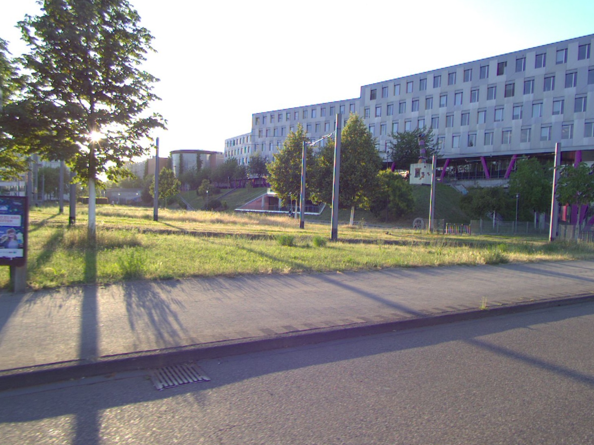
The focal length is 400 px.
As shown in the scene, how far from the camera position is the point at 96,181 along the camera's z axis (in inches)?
519

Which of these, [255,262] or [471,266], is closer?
[255,262]

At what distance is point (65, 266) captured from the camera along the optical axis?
7.86m

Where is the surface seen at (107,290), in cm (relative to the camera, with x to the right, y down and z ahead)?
(-311, 106, 634)

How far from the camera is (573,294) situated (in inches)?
359

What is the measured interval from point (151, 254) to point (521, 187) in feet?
158

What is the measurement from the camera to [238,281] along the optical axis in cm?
762

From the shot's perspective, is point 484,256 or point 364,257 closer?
point 364,257

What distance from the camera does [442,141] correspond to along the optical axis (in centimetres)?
7680

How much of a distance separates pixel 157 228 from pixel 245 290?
621 inches

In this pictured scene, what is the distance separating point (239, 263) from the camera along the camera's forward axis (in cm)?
956

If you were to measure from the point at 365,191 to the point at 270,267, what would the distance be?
29381 mm

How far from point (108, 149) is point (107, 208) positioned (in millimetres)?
30736

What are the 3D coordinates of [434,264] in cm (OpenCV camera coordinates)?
(386, 114, 1175)

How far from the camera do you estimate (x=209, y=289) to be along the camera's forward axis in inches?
271

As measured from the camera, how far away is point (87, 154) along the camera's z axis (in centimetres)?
1226

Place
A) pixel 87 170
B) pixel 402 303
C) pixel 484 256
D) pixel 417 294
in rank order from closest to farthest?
pixel 402 303
pixel 417 294
pixel 87 170
pixel 484 256

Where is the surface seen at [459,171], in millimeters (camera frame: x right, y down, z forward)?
(30908, -9419, 79842)

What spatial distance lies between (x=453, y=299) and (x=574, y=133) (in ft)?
228

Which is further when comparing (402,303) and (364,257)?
(364,257)

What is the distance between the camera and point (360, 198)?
127ft

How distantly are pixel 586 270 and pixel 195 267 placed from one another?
11698 millimetres

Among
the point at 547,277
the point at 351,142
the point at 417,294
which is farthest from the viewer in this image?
the point at 351,142
